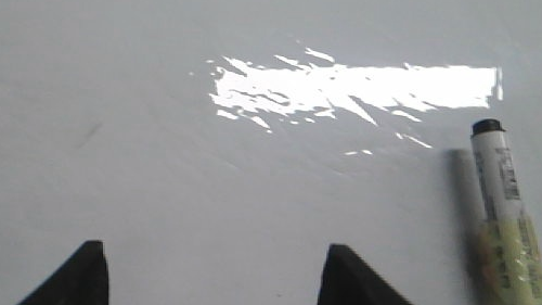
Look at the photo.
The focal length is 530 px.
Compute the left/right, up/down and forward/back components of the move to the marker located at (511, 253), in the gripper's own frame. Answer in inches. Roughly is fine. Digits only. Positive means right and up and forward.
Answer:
5, -3, 4
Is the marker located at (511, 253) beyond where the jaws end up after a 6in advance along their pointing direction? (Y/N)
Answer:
N
